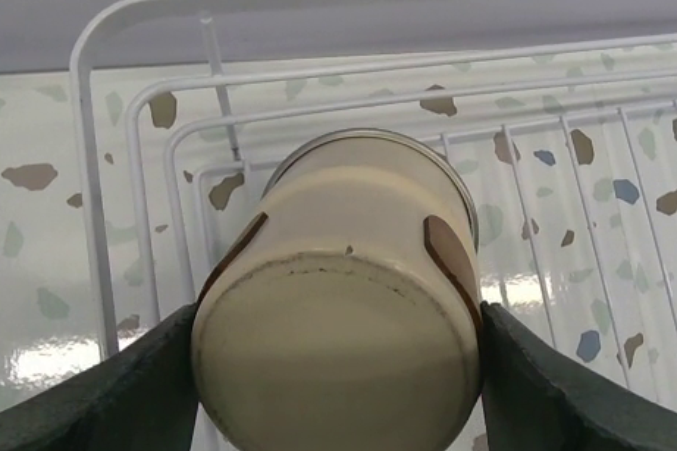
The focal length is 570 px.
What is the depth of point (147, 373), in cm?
10.0
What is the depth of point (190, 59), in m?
0.261
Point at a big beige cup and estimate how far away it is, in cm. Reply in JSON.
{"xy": [337, 353], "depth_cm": 11.8}
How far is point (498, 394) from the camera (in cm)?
11.6
